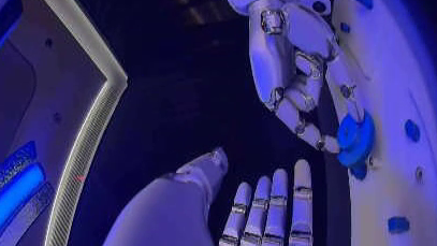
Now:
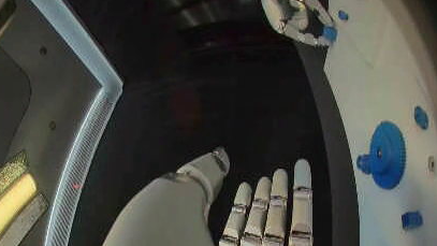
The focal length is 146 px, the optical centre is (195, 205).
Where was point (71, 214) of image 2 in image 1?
[72, 208]
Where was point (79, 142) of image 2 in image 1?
[83, 135]
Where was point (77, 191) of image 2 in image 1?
[80, 185]
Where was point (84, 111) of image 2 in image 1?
[88, 104]
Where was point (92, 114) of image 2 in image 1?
[97, 107]
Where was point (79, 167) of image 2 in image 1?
[83, 159]
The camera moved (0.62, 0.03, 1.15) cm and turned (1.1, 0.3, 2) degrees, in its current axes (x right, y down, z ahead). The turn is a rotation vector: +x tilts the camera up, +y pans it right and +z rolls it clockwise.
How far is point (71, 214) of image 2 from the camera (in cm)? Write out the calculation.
Same point in image 1: (72, 208)
Lens distortion: too large to triangulate
Estimated depth ≈ 98.2 cm
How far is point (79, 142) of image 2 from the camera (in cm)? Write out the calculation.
Same point in image 1: (83, 135)
Lens distortion: too large to triangulate
Estimated depth ≈ 99.0 cm
